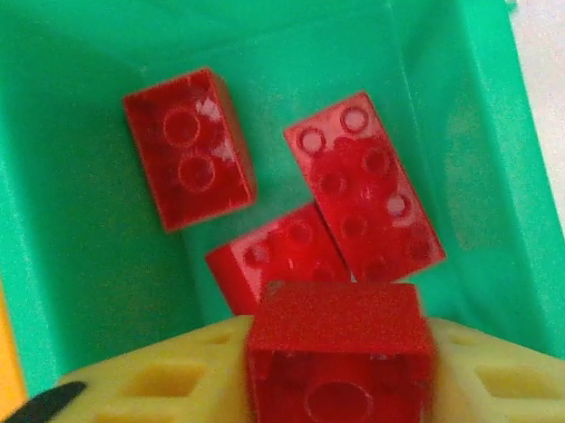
Would the gripper fingertips be able to reach the green bin @ <483, 170> by moving at most 0.92 inches in a straight line? (Y/N) N
Quick question: up or down in the image to get the gripper away from the red lego @ <338, 332>? down
As the image shows it, is the green bin @ <483, 170> left or right of the red lego @ <338, 332>? right
